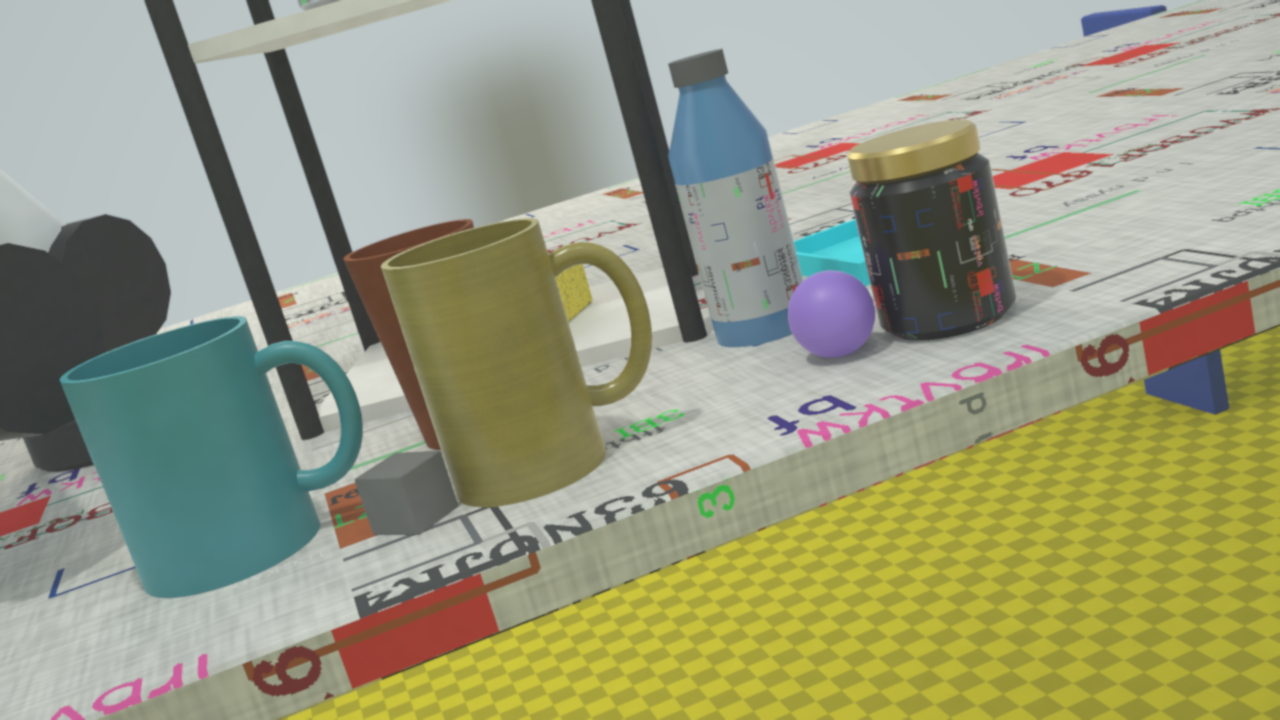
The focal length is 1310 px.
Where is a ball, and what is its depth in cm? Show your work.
Position in the image: (831, 314)
Endpoints: (788, 314), (874, 314)
Span in the image = 874 - 788 = 86 px
Actual span ~ 4.1 cm
Distance = focal length * actual span / span in the image = 1310 * 4.1 / 86 = 62.5 cm
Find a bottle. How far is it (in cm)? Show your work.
Position in the image: (731, 205)
Endpoints: (695, 55), (767, 342)
Span in the image = sqrt((767 - 695)**2 + (342 - 55)**2) = 296 px
Actual span ~ 15.6 cm
Distance = focal length * actual span / span in the image = 1310 * 15.6 / 296 = 69.0 cm
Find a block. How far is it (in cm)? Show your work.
Position in the image: (406, 493)
Endpoints: (364, 508), (449, 479)
Span in the image = sqrt((449 - 364)**2 + (508 - 479)**2) = 90 px
Actual span ~ 3.8 cm
Distance = focal length * actual span / span in the image = 1310 * 3.8 / 90 = 55.3 cm
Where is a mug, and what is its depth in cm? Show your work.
Position in the image: (509, 357)
Endpoints: (493, 223), (578, 480)
Span in the image = sqrt((578 - 493)**2 + (480 - 223)**2) = 271 px
Actual span ~ 12.6 cm
Distance = focal length * actual span / span in the image = 1310 * 12.6 / 271 = 60.9 cm
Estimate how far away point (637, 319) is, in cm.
59.1
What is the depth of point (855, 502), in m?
2.49
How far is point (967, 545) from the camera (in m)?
2.20
